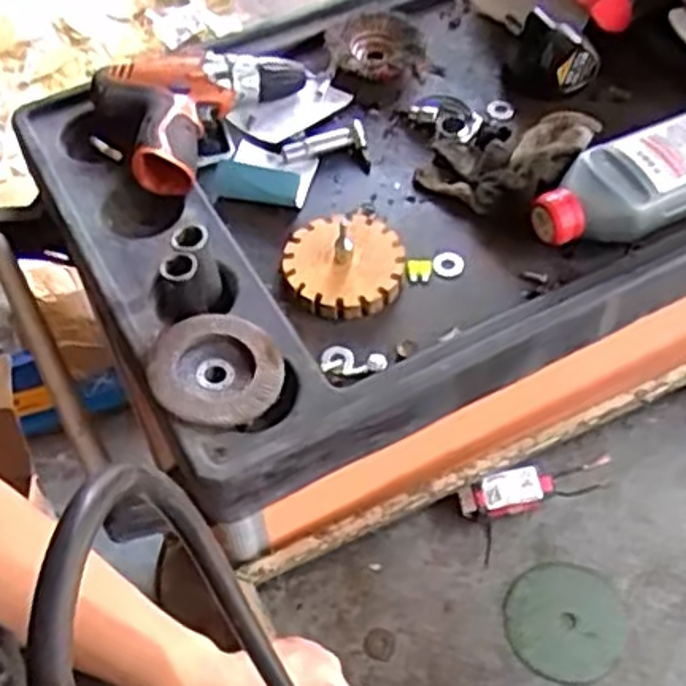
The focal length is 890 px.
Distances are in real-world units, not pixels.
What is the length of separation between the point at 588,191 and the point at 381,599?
1.147ft

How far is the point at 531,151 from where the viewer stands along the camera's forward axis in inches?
26.46

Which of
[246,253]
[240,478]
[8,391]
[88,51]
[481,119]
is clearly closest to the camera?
[240,478]

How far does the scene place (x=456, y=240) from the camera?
26.63 inches

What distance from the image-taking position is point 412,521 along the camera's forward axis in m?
0.731

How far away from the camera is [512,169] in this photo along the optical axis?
670 millimetres

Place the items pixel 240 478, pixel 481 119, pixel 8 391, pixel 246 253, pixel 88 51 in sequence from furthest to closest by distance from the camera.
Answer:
1. pixel 88 51
2. pixel 8 391
3. pixel 481 119
4. pixel 246 253
5. pixel 240 478

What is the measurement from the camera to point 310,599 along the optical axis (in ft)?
2.296

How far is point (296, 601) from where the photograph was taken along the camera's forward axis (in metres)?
0.699

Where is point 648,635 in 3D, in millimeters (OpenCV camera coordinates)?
(233, 223, 676)

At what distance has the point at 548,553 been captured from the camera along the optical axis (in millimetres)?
712

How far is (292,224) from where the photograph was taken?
0.676 meters

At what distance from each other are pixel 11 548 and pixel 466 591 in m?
0.379

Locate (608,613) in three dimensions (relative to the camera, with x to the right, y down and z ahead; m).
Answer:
(0.205, 0.209, 0.686)

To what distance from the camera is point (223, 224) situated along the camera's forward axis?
685mm

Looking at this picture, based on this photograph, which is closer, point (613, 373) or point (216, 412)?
point (216, 412)

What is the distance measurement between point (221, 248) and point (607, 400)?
33.1cm

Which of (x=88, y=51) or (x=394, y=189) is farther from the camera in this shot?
(x=88, y=51)

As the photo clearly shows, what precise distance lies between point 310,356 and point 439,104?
26.3 centimetres

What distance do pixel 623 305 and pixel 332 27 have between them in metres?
0.351

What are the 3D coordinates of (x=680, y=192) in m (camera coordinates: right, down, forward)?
(0.237, -0.105, 0.629)

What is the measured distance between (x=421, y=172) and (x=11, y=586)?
1.431ft

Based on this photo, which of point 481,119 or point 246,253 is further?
point 481,119
